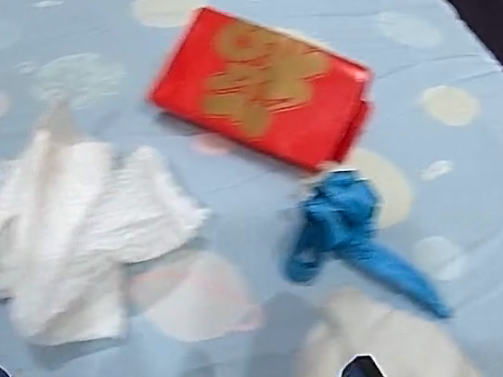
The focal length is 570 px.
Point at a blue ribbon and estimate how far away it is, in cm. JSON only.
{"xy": [338, 212], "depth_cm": 22.4}
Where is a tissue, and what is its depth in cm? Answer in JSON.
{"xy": [70, 212], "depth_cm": 21.4}
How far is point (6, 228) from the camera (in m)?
0.212
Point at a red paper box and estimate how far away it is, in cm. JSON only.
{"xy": [271, 90], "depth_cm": 25.3}
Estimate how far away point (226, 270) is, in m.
0.229
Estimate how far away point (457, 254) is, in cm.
22.9
